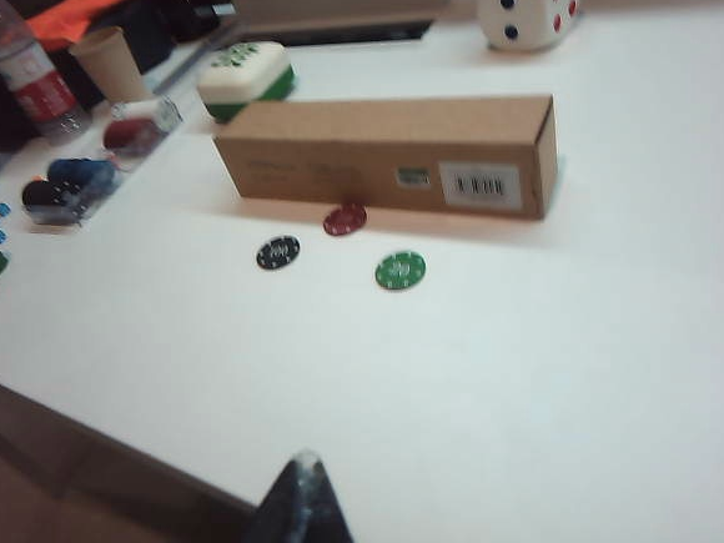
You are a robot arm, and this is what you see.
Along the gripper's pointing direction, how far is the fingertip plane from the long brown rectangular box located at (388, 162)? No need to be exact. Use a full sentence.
The long brown rectangular box located at (388, 162) lies ahead of the gripper tips, along the gripper axis, by 35 cm.

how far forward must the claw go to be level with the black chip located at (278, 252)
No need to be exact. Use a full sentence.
The along-axis distance from the fingertips to the black chip located at (278, 252) works out to 34 cm.

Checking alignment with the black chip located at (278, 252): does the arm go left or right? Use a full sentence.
The black chip located at (278, 252) lies to the gripper's left.

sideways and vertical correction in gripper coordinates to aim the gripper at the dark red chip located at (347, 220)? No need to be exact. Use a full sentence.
To center the dark red chip located at (347, 220) on the tool axis, the gripper moves 1 cm left and 16 cm down.

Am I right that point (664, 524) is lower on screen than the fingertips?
Yes.

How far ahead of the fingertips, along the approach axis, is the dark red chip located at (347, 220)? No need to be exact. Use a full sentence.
The approach-axis offset between the TCP and the dark red chip located at (347, 220) is 36 cm.

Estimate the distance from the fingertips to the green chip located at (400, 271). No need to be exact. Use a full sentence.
The green chip located at (400, 271) sits 33 cm from the gripper's fingertips.

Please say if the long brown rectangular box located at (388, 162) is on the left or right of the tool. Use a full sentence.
Relative to my fingers, the long brown rectangular box located at (388, 162) is on my right.

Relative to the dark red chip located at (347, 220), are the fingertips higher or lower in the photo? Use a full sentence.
In the photo, the fingertips appear lower than the dark red chip located at (347, 220).

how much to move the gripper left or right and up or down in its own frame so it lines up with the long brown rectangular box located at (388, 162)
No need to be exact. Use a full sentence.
The in-plane displacement from the gripper axis to the long brown rectangular box located at (388, 162) amounts to 3 cm right and 10 cm down.

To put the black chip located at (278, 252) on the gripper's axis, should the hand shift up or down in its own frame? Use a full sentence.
In the gripper's own frame, the vertical direction toward the black chip located at (278, 252) is down.

